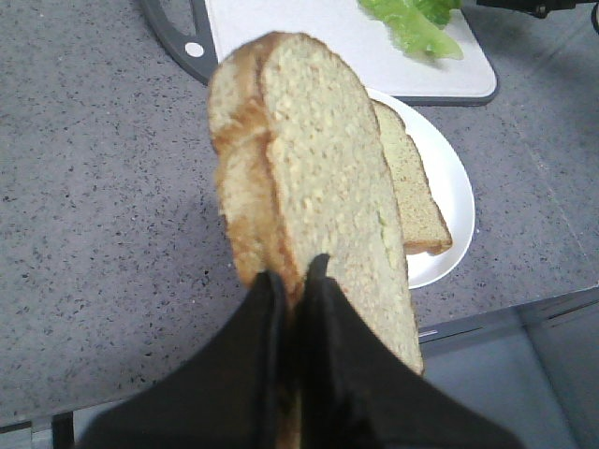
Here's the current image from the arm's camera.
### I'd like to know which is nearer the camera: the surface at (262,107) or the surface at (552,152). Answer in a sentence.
Checking the surface at (262,107) against the surface at (552,152), the one with less depth is the surface at (262,107).

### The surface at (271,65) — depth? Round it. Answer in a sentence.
The depth of the surface at (271,65) is 13 centimetres.

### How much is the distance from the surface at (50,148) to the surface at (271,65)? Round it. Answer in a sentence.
In the real scene, the surface at (50,148) and the surface at (271,65) are separated by 24 centimetres, point to point.

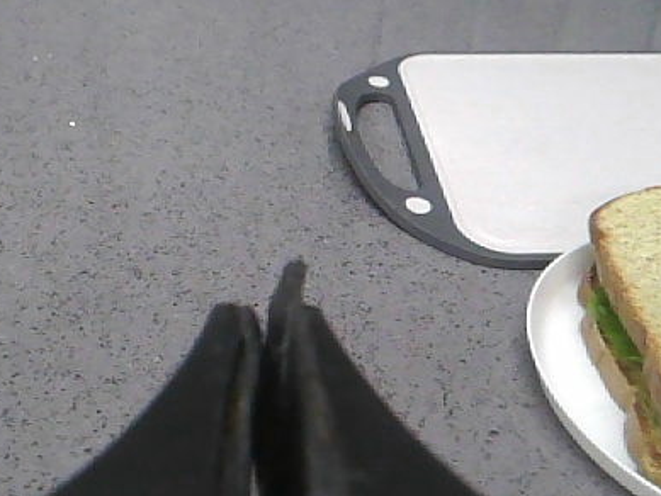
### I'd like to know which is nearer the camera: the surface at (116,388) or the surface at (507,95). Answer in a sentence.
Checking the surface at (116,388) against the surface at (507,95), the one with less depth is the surface at (116,388).

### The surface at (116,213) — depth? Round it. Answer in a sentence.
The depth of the surface at (116,213) is 47 centimetres.

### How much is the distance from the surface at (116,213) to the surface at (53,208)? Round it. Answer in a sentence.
In the real scene, the surface at (116,213) and the surface at (53,208) are separated by 4 centimetres, point to point.

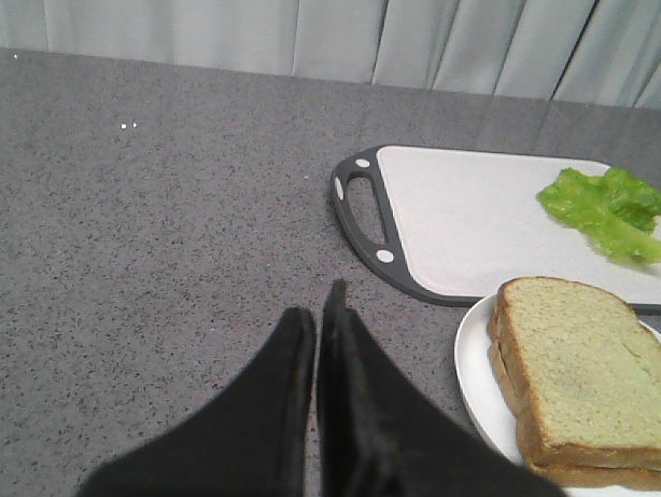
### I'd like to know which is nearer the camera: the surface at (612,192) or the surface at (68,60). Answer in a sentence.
Checking the surface at (612,192) against the surface at (68,60), the one with less depth is the surface at (612,192).

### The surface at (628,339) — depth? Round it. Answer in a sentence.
The depth of the surface at (628,339) is 37 centimetres.

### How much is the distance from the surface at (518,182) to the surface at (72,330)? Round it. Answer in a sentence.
In the real scene, the surface at (518,182) and the surface at (72,330) are separated by 46 centimetres, point to point.

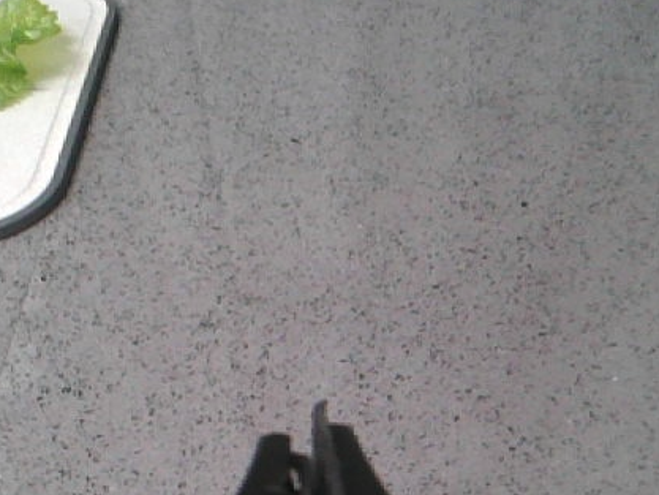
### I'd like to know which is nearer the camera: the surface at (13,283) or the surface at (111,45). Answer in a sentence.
Checking the surface at (13,283) against the surface at (111,45), the one with less depth is the surface at (13,283).

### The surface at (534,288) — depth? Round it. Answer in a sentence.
The depth of the surface at (534,288) is 35 centimetres.

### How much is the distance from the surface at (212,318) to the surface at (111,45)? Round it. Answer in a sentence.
In the real scene, the surface at (212,318) and the surface at (111,45) are separated by 24 centimetres, point to point.

